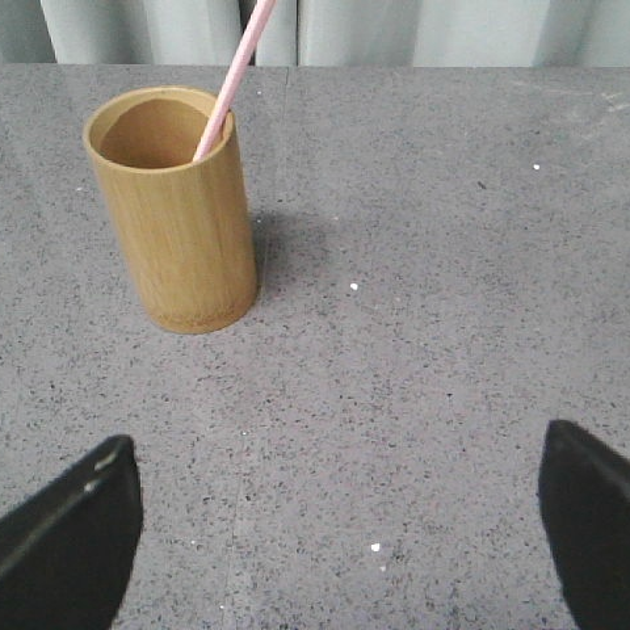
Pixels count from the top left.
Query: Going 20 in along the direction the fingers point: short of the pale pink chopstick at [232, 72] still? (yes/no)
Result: No
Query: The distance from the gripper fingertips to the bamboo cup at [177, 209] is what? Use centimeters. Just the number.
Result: 24.3
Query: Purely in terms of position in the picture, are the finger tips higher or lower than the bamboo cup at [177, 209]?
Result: Lower
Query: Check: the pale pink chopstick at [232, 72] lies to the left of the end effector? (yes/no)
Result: Yes
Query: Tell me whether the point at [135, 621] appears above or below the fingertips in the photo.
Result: Below
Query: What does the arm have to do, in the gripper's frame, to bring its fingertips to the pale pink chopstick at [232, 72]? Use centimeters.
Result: left 5.8; up 6.3; forward 25.9
